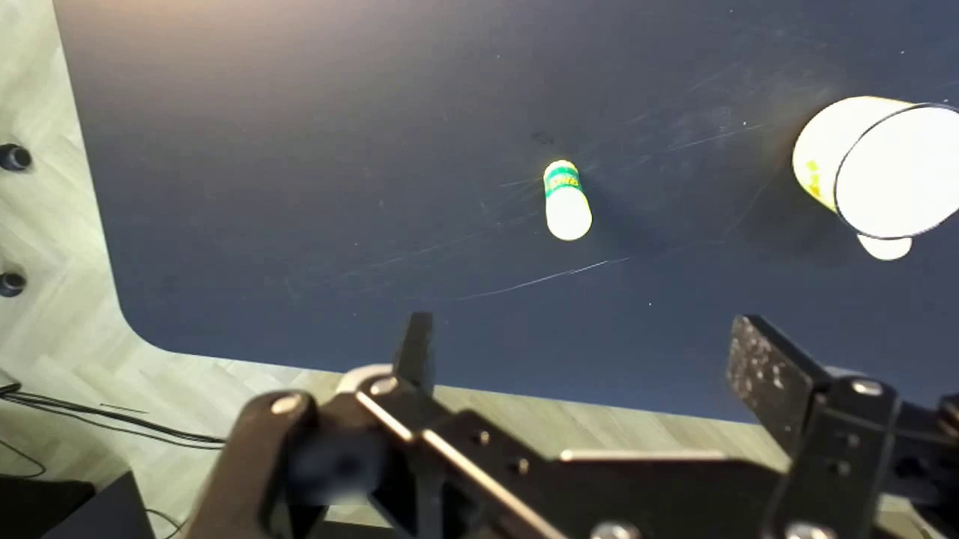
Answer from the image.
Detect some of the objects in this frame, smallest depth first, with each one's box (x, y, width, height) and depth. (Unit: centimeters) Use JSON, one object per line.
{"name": "white cup", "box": [793, 97, 166, 163], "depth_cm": 37.6}
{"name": "white glue stick", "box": [543, 160, 49, 81], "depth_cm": 38.3}

